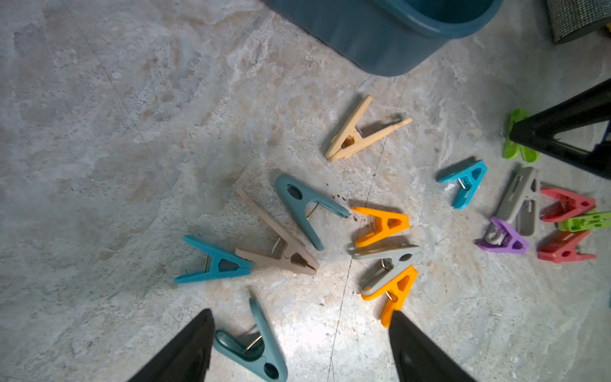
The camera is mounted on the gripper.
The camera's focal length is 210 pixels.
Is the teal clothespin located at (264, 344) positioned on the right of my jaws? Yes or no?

No.

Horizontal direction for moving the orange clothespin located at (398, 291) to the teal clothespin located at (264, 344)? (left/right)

Left.

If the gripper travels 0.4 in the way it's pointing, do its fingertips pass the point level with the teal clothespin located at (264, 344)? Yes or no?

No.

